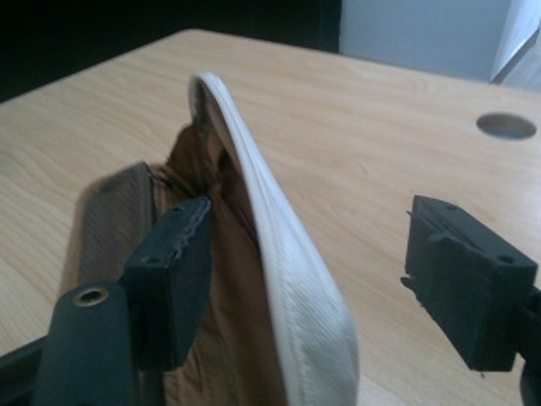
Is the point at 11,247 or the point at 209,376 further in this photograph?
the point at 11,247

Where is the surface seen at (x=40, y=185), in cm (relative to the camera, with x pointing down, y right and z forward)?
(-1.6, -21.2, 34.4)

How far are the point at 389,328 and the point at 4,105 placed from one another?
549 millimetres

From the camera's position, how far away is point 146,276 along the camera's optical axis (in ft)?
0.227

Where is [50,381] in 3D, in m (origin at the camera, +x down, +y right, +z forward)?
(0.023, -0.029, 0.049)

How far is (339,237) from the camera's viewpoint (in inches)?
10.10

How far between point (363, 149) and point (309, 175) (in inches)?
2.39

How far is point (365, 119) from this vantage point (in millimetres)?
374

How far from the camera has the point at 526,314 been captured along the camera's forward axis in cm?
6.6

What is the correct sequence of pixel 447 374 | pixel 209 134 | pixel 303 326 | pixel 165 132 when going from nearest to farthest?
pixel 303 326 < pixel 447 374 < pixel 209 134 < pixel 165 132

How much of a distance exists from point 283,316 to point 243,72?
0.447 metres

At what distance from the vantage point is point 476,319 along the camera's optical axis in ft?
0.233

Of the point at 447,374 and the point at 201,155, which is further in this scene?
the point at 201,155

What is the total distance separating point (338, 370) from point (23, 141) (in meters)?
0.443

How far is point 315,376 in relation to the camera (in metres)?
0.096

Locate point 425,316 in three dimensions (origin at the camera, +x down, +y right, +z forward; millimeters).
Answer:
(63, 87, 206)

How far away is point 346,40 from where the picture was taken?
186.2 centimetres

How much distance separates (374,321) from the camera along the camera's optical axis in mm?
207

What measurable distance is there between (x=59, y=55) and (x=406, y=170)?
646mm

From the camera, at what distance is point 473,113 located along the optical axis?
1.184ft

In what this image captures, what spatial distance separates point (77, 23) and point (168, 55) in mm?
236

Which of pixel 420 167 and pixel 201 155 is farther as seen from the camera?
pixel 420 167

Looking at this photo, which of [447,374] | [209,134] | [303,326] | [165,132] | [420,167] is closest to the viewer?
[303,326]
